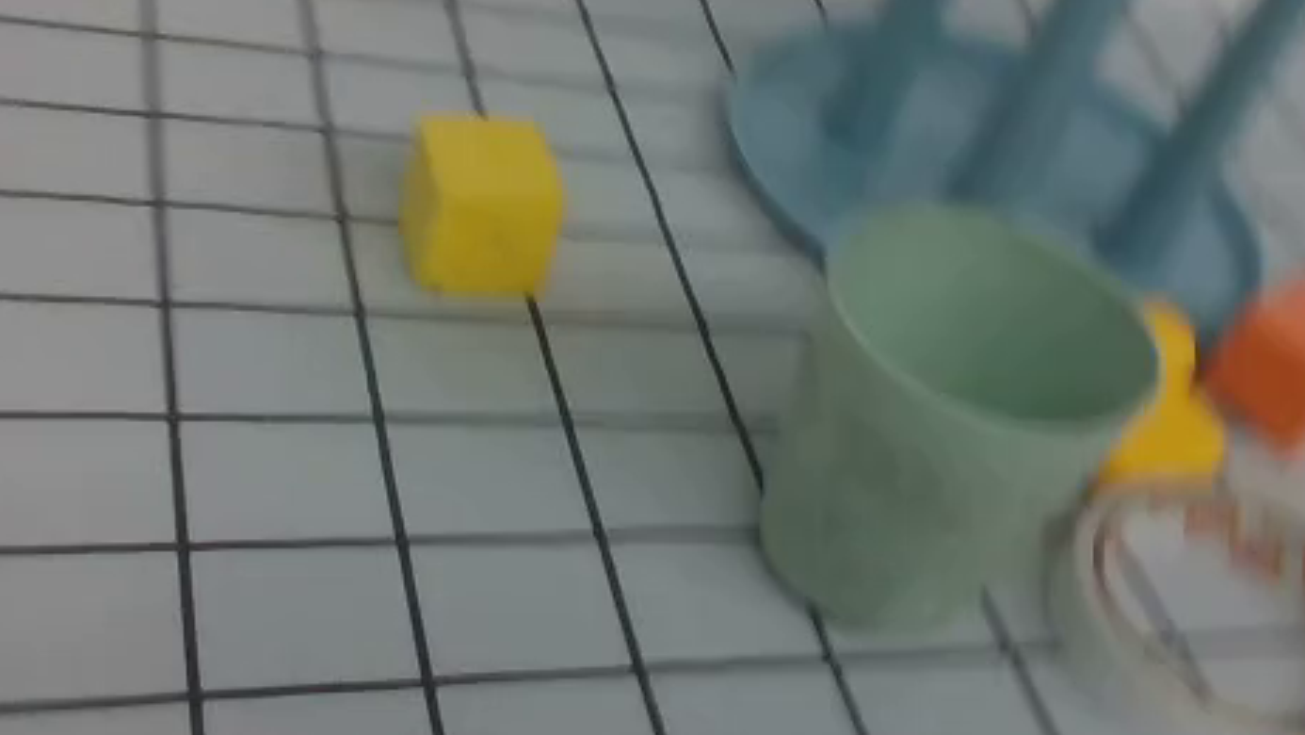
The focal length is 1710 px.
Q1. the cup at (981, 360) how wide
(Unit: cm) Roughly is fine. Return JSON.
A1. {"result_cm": 7}

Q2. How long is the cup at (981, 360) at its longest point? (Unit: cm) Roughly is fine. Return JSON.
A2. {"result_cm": 11}

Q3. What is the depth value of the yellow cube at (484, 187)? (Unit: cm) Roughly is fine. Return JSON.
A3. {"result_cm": 47}

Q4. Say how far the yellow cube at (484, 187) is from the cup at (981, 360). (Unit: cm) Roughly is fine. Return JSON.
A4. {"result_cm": 14}

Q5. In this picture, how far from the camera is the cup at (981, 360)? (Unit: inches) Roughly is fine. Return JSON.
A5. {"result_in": 17}

